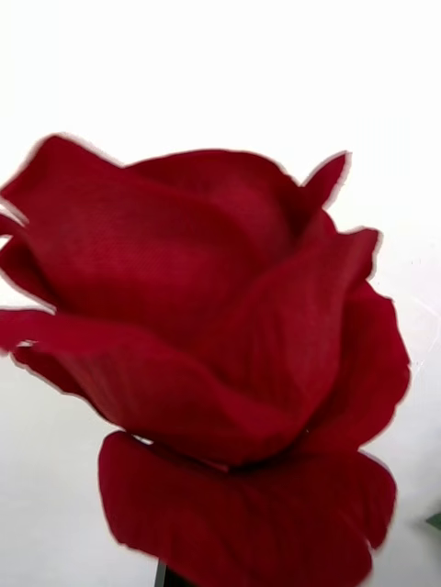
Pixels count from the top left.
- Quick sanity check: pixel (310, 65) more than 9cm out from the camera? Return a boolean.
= true
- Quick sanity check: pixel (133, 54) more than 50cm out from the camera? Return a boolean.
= false
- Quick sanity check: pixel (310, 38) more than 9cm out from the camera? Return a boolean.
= true
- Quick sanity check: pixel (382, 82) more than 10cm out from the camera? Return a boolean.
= true
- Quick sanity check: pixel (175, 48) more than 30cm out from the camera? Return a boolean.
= false
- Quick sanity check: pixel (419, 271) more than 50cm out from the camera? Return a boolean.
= false
